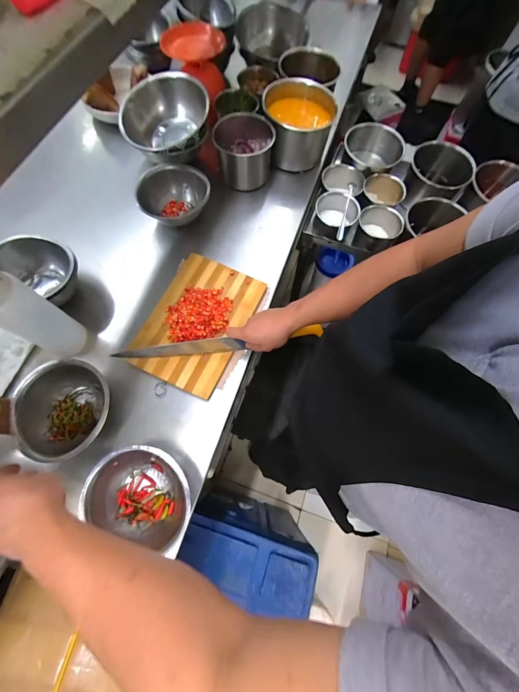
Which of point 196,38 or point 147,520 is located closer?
point 147,520

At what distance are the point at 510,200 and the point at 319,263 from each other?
3.421 feet

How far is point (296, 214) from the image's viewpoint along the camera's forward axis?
0.82m

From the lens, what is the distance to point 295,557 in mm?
731

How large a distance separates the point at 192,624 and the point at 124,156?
1.09 metres

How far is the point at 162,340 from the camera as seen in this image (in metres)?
0.60

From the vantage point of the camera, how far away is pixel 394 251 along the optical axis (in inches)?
15.61

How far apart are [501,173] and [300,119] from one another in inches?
23.96

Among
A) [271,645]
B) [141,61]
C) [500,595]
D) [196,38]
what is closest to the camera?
[500,595]

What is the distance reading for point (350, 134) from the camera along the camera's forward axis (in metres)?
0.88

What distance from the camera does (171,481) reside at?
515 mm

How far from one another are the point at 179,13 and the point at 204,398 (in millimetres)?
1071

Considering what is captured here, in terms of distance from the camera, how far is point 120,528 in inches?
18.83

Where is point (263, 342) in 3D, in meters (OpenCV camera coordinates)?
(0.008, -0.006, 0.509)

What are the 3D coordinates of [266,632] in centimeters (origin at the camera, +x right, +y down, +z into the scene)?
(0.6, 23.1, 22.3)

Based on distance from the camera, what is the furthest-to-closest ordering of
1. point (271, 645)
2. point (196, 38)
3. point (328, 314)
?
point (196, 38)
point (328, 314)
point (271, 645)

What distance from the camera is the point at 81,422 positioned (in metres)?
0.55

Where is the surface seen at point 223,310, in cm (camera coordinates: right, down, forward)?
(-7.9, -7.7, 59.9)

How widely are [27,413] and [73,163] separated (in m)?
0.77

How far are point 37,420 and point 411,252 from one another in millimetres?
700

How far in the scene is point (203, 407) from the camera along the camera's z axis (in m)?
0.57

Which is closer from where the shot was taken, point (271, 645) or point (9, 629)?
point (271, 645)

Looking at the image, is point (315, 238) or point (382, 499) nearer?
point (382, 499)
